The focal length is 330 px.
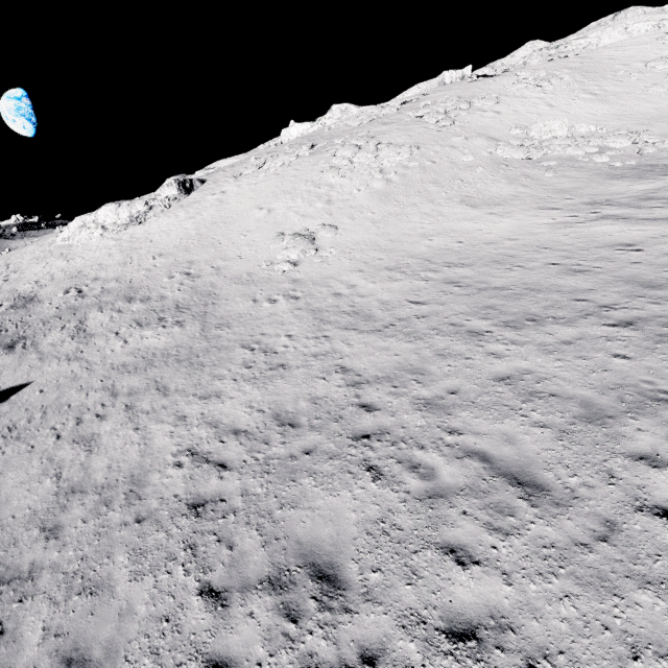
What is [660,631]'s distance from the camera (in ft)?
14.5

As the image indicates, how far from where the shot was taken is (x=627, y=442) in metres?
6.72

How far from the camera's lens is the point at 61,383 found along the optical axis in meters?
13.7

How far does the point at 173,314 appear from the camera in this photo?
1734cm

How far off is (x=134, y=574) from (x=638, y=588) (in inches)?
341

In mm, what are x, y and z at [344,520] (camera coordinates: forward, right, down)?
(6652, 218, 3711)

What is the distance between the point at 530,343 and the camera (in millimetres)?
9898

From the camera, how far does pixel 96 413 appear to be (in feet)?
38.4

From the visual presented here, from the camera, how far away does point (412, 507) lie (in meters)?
6.56

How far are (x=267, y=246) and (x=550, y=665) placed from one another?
834 inches

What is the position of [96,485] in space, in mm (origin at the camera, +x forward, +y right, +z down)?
(8992, -6393, 4089)

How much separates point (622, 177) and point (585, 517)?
21847mm

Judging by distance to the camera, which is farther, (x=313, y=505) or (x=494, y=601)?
(x=313, y=505)

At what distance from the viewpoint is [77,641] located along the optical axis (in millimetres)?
5848

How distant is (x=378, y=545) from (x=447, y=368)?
5350 millimetres

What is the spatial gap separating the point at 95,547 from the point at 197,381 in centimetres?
567

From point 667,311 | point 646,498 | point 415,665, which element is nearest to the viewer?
point 415,665

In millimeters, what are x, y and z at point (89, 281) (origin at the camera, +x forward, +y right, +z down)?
(23297, -17072, -3677)

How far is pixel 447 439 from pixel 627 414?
3.83 meters

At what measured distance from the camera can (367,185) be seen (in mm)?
24641

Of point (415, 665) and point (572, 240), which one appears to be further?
point (572, 240)

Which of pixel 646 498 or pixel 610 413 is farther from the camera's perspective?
pixel 610 413

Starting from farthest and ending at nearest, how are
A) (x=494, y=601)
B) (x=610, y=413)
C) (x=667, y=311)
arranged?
(x=667, y=311)
(x=610, y=413)
(x=494, y=601)
